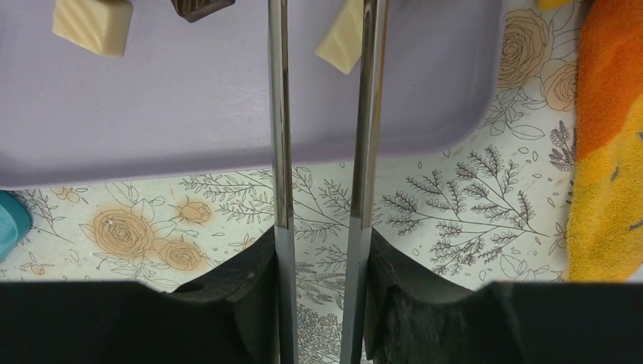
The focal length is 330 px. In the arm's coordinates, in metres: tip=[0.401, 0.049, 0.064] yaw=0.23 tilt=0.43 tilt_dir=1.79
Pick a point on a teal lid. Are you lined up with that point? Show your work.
Teal lid: pixel (14, 216)
Spot straight below the gripper: (323, 174)
Error right in the image: about -0.197 m
Error up in the image: about -0.025 m
Image right, in the arm's axes = (cos(yaw), sin(yaw)) = (cos(0.23), sin(0.23)) = (0.974, 0.228)
Image up, in the arm's axes = (-sin(yaw), cos(yaw)) = (-0.228, 0.974)
Move = error right * image right + error up * image up = -0.197 * (0.974, 0.228) + (-0.025) * (-0.228, 0.974) = (-0.186, -0.069) m
Goal = tip + move = (0.401, 0.049) + (-0.186, -0.069) = (0.215, -0.020) m
Distance to move = sqrt((-0.186)^2 + (-0.069)^2) = 0.198 m
Lined up (within 0.02 m)? 0.198 >= 0.02, so no
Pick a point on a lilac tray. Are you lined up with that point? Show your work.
Lilac tray: pixel (152, 114)
Spot straight below the gripper: (323, 174)
Error right in the image: about -0.095 m
Error up in the image: about 0.039 m
Image right, in the arm's axes = (cos(yaw), sin(yaw)) = (cos(0.23), sin(0.23)) = (0.974, 0.228)
Image up, in the arm's axes = (-sin(yaw), cos(yaw)) = (-0.228, 0.974)
Move = error right * image right + error up * image up = -0.095 * (0.974, 0.228) + 0.039 * (-0.228, 0.974) = (-0.101, 0.016) m
Goal = tip + move = (0.401, 0.049) + (-0.101, 0.016) = (0.300, 0.065) m
Distance to move = sqrt((-0.101)^2 + 0.016^2) = 0.102 m
Lined up (within 0.02 m)? 0.102 >= 0.02, so no
